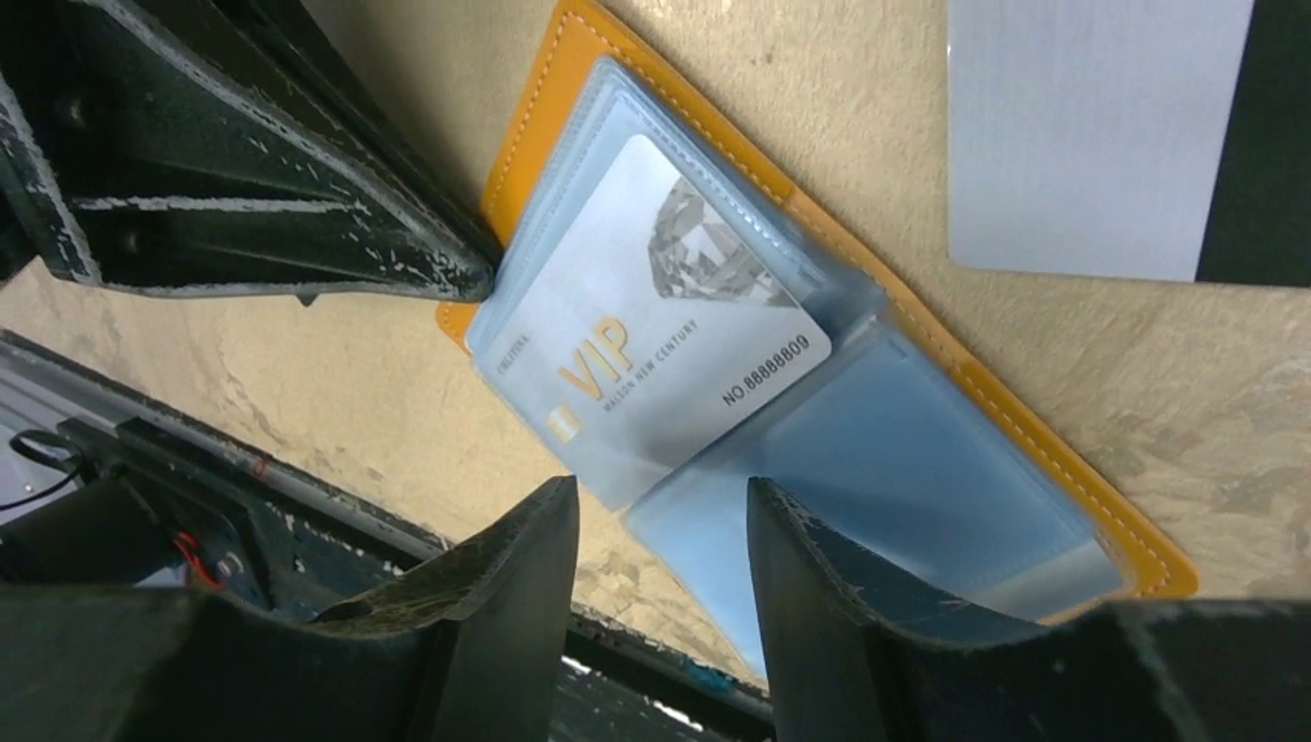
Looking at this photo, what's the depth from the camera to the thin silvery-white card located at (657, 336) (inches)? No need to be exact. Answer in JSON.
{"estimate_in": 6}
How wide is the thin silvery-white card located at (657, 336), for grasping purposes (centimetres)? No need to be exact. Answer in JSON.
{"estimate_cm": 5}
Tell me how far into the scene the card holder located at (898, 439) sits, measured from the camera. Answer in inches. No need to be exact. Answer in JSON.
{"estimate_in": 5}
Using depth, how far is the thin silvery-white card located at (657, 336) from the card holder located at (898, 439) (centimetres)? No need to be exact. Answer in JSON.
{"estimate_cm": 5}
